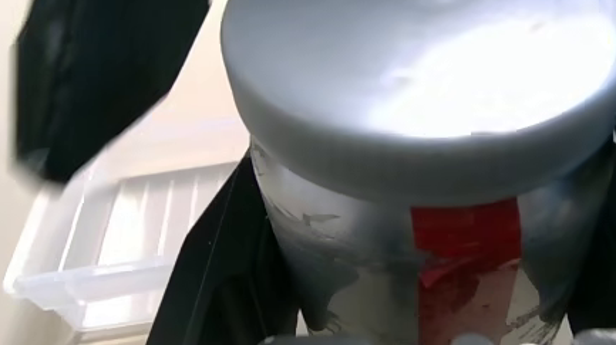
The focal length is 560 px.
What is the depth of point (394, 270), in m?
0.08
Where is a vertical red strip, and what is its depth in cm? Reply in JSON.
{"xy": [473, 243], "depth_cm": 7.8}
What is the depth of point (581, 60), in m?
0.07
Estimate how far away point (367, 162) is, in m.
0.07
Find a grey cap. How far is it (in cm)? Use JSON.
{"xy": [454, 66], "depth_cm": 7.5}
